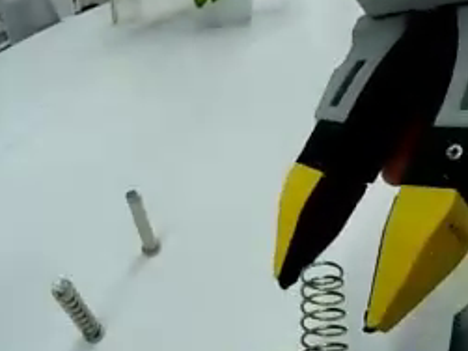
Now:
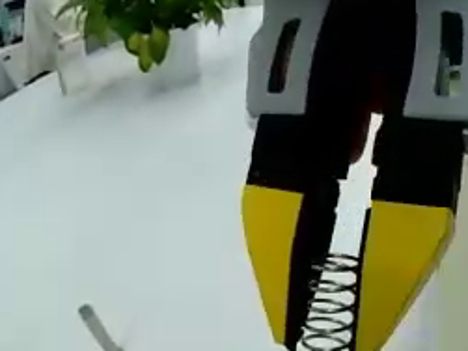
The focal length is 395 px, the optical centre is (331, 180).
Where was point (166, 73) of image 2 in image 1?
[220, 11]
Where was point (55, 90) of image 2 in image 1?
[105, 20]
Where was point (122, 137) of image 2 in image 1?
[172, 63]
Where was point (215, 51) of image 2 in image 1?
out of view
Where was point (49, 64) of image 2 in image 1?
out of view
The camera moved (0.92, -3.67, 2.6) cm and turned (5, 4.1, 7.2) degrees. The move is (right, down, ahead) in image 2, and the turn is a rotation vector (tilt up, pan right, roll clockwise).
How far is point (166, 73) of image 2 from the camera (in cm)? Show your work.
Same point in image 1: (220, 11)
Lens distortion: too large to triangulate
Depth ≈ 74.3 cm
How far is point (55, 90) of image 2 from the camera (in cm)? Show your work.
Same point in image 1: (105, 20)
Lens distortion: too large to triangulate
Depth ≈ 87.6 cm
